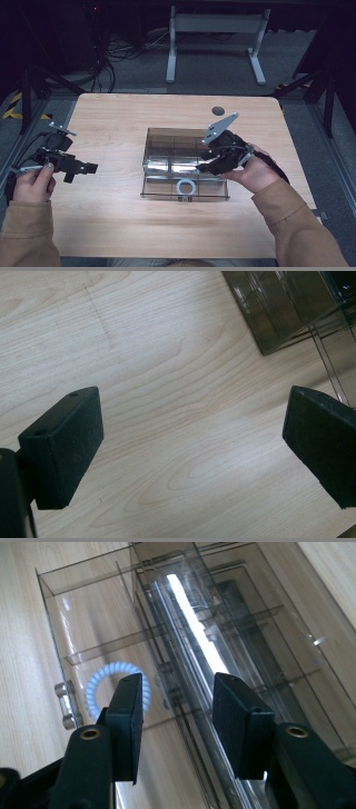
Judging by depth only, is point (120, 614) nearer to the viewer than point (0, 735)?
[A] No [B] Yes
[A] No
What distance is point (270, 755) from the camera at?
[A] 0.046 meters [B] 0.076 meters
[B] 0.076 meters
What depth would a depth sensor at the camera report for point (118, 710)?
[A] 0.074 meters [B] 0.046 meters [C] 0.120 meters
[A] 0.074 meters
Can you tell how far point (118, 587) is from the camera?
[A] 0.200 meters [B] 0.459 meters [C] 0.132 meters [D] 0.303 meters
[D] 0.303 meters
Give the 3D distance separating point (120, 614) and point (118, 587).
[A] 0.155 meters [B] 0.041 meters [C] 0.080 meters
[B] 0.041 meters
